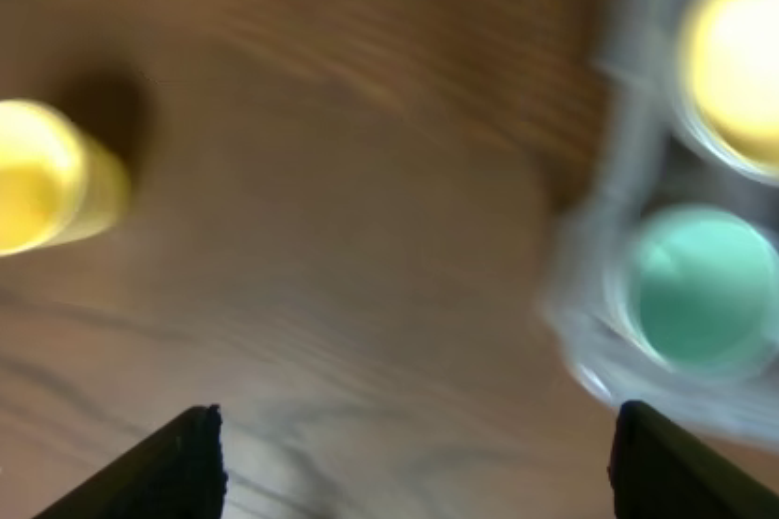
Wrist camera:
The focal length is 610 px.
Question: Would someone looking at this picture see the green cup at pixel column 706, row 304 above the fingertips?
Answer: yes

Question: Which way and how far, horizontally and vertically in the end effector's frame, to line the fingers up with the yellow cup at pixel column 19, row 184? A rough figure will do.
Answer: 23 cm to the left; 7 cm down

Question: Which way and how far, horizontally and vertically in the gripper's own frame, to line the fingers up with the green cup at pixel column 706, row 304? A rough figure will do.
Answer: 14 cm to the right; 9 cm down

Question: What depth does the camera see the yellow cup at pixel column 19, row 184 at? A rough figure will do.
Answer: ~36 cm

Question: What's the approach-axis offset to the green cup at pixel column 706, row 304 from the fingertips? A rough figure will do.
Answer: ~17 cm

